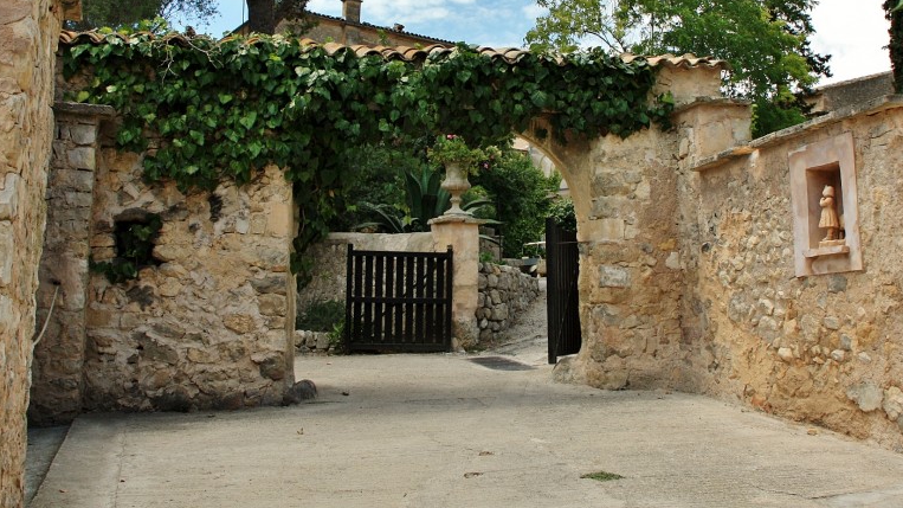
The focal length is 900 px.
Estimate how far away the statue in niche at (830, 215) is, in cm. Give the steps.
Edge pixels: (826, 185), (831, 245)
True span ≈ 39.9 cm
Apparent span = √((831 - 826)² + (245 - 185)²) = 60 px
Depth = focal length · true span / apparent span = 900 · 39.9 / 60 = 598.5 cm
